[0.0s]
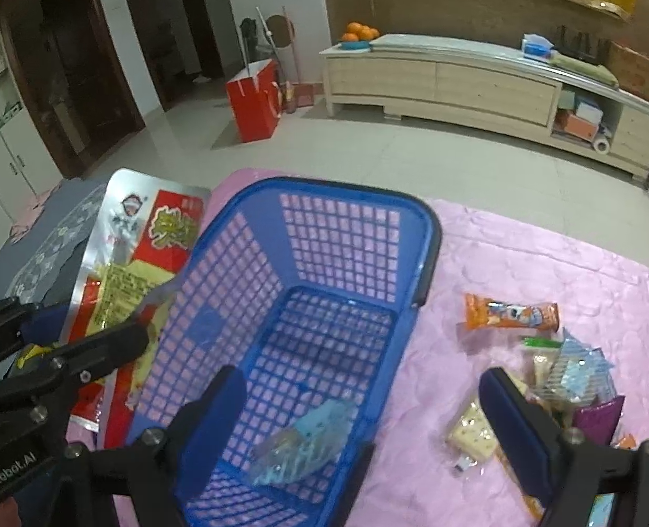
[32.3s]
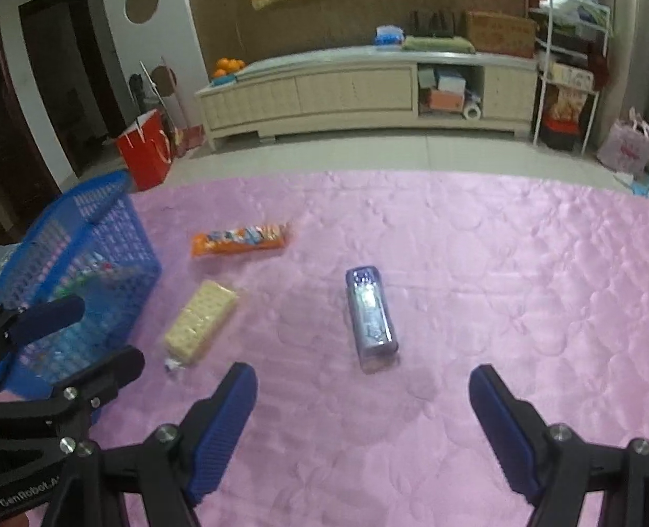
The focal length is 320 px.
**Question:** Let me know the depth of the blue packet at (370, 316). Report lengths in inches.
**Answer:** 9.4 inches

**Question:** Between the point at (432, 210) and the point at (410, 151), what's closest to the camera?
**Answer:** the point at (432, 210)

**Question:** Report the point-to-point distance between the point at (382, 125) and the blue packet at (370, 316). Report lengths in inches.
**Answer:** 56.1 inches

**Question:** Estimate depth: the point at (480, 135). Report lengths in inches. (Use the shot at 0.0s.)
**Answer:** 51.2 inches

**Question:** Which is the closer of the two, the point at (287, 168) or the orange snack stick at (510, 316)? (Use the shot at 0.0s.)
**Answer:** the orange snack stick at (510, 316)

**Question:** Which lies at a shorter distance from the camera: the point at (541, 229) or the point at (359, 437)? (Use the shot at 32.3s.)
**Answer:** the point at (359, 437)

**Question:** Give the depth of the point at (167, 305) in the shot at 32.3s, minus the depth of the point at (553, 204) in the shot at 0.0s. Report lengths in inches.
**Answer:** -25.3 inches

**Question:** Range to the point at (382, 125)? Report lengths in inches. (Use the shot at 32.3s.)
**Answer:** 56.9 inches

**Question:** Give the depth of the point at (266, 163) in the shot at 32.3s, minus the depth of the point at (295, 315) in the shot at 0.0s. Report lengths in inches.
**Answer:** 43.9 inches

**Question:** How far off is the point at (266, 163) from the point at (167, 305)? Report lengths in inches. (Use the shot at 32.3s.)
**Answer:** 49.2 inches

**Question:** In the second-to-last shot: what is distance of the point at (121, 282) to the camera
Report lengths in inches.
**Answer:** 5.3 inches

